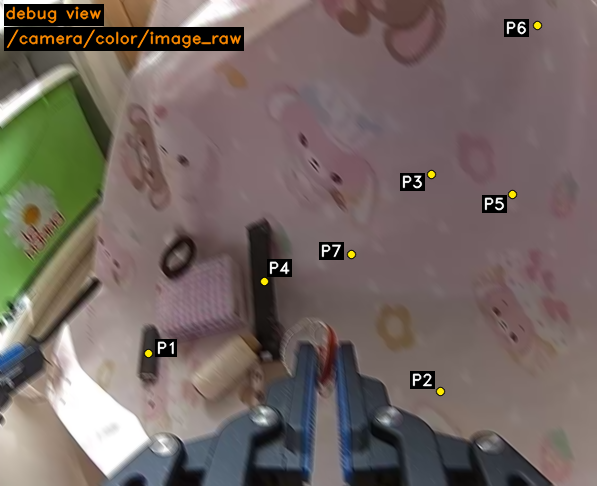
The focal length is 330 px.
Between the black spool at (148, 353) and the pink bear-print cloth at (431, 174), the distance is 25.1 cm.
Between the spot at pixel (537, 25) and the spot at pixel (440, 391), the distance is 19.7 cm.
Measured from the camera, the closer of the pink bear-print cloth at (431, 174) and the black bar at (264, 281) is the pink bear-print cloth.
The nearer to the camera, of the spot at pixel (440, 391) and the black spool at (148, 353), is the spot at pixel (440, 391).
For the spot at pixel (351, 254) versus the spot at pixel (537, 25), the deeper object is the spot at pixel (351, 254).
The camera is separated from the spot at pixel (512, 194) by 14.5 cm.
